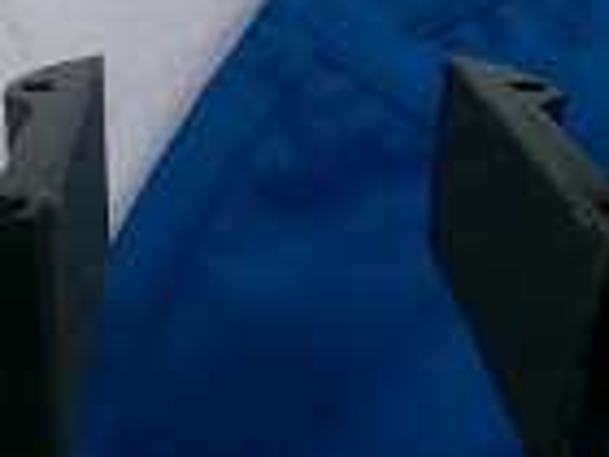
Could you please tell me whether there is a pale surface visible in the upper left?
Yes, there is.
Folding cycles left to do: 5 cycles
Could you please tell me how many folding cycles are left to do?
5 cycles
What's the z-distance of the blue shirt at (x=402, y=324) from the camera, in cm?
13.2 centimeters or so.
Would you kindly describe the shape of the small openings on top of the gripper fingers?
The openings look like small round holes, seen as ovals from this angle.
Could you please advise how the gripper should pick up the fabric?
Pinch a raised fold or an edge gently and lift slowly so the fabric doesn't snag.
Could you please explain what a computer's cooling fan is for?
It moves air through the computer to carry heat away from its parts.
